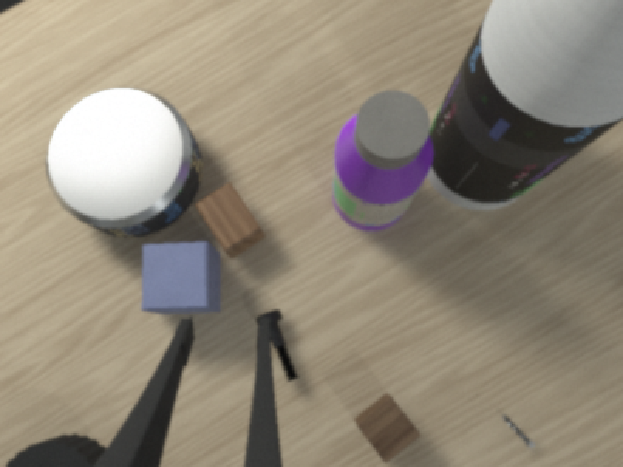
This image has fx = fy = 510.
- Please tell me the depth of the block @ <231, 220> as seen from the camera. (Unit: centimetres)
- 28.5 cm
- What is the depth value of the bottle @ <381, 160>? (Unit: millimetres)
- 213 mm
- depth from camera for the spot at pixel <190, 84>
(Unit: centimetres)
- 32.9 cm
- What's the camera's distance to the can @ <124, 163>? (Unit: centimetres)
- 28.1 cm
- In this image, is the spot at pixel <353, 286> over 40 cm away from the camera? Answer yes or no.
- No
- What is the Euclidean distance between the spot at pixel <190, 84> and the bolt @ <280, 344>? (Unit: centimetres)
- 17.6 cm
